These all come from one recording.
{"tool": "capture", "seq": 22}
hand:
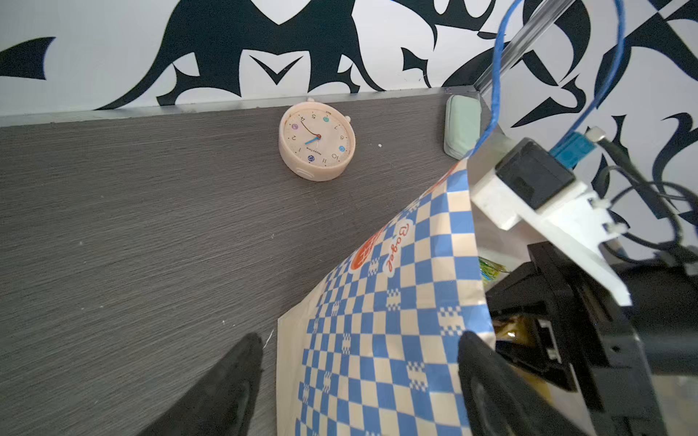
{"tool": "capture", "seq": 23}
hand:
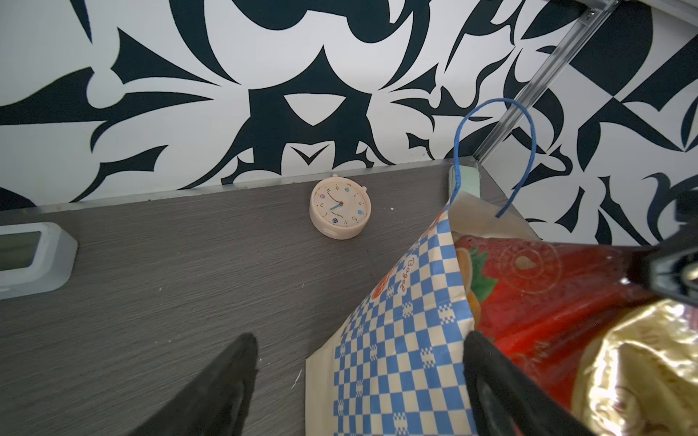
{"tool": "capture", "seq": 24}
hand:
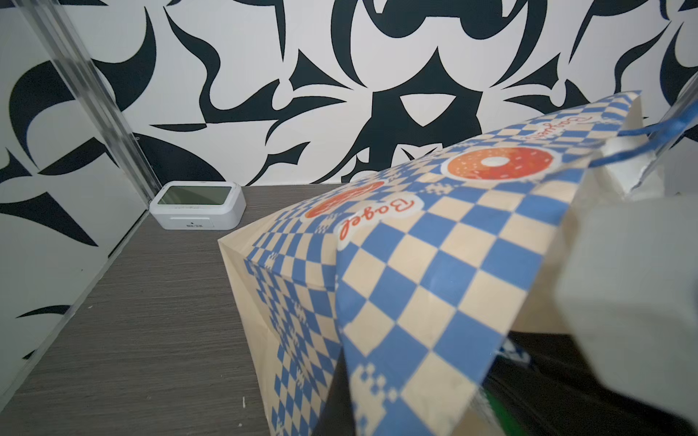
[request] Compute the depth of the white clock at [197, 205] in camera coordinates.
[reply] 41.1 centimeters
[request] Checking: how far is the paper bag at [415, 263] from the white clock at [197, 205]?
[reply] 45.2 centimeters
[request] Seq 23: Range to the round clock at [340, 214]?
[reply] 48.4 centimeters
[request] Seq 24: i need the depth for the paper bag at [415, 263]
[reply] 6.3 centimeters
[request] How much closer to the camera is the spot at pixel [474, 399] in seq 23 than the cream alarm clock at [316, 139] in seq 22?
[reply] 31.8 centimeters
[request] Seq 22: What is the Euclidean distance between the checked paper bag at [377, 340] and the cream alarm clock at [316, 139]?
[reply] 31.3 centimeters
